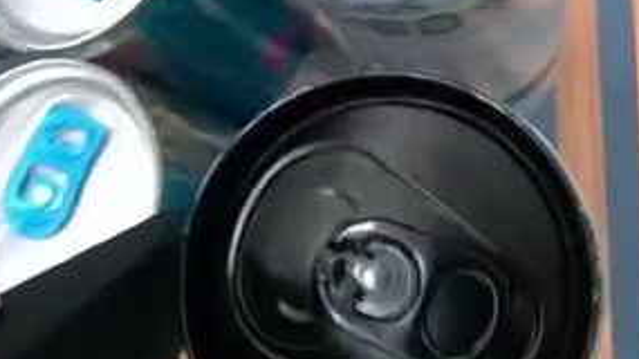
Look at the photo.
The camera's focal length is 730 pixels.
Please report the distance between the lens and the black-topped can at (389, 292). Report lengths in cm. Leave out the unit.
9.7
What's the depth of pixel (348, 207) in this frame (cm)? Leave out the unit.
10.0
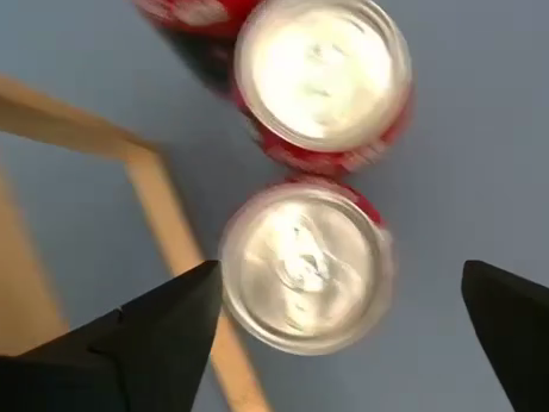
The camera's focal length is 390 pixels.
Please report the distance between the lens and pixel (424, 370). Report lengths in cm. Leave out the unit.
23.6
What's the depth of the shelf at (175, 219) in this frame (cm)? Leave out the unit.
24.8
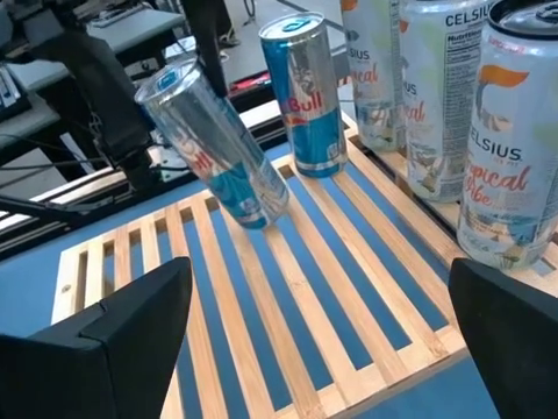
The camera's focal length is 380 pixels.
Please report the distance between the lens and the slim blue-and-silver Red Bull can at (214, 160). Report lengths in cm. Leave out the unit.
27.6
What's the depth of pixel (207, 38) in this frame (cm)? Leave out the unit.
24.7
